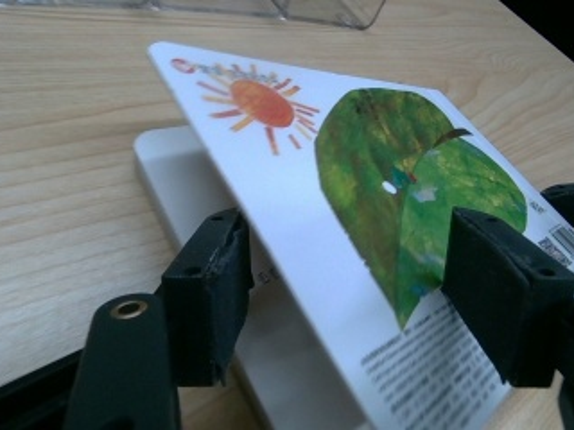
When you look at this picture and think about how far things are from the camera, which would you say is nearer, pixel <558, 353> or pixel <504, 208>? Answer in a sentence.
Pixel <558, 353> and pixel <504, 208> differ in depth, and the closer of them is pixel <558, 353>.
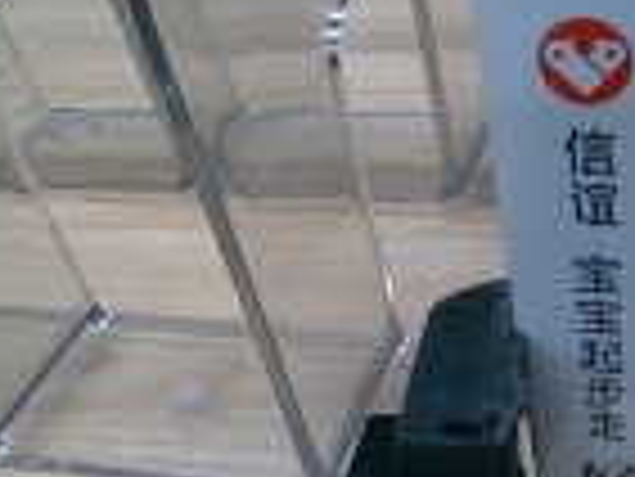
When you look at this picture and think about how far things are from the camera, which would you say is nearer, pixel <276, 312> or pixel <367, 123>? Answer in a sentence.
Pixel <276, 312> and pixel <367, 123> differ in depth, and the closer of them is pixel <276, 312>.
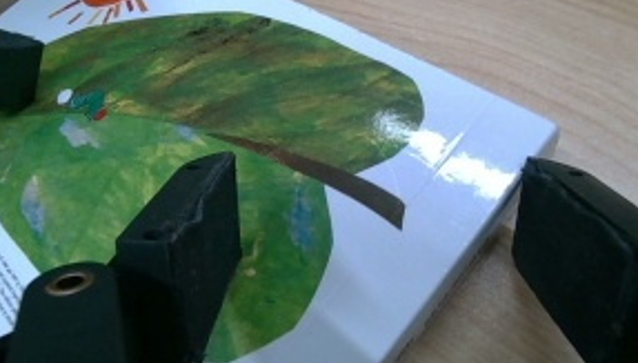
When you look at this picture and think about how far things are from the camera, which would you say is nearer, pixel <370, 79> or pixel <341, 361>? Answer in a sentence.
Pixel <370, 79> and pixel <341, 361> differ in depth, and the closer of them is pixel <341, 361>.
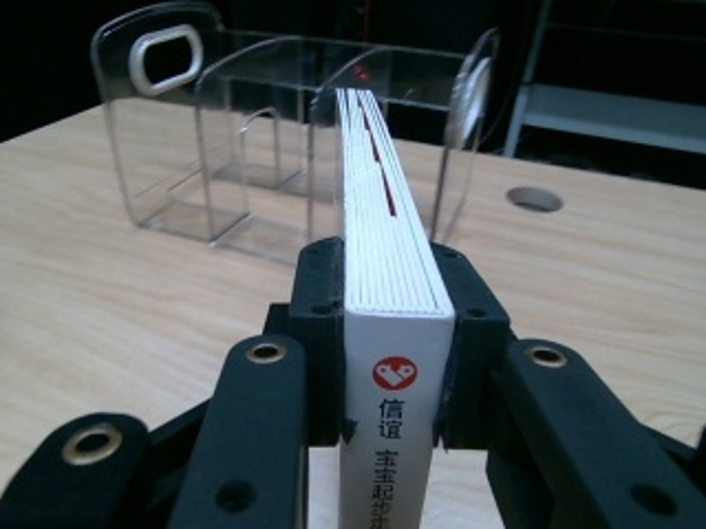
When you look at this picture and think about how far things are from the camera, which would you say is nearer, pixel <71, 170> or pixel <309, 303>? Answer in a sentence.
Pixel <71, 170> and pixel <309, 303> differ in depth, and the closer of them is pixel <309, 303>.
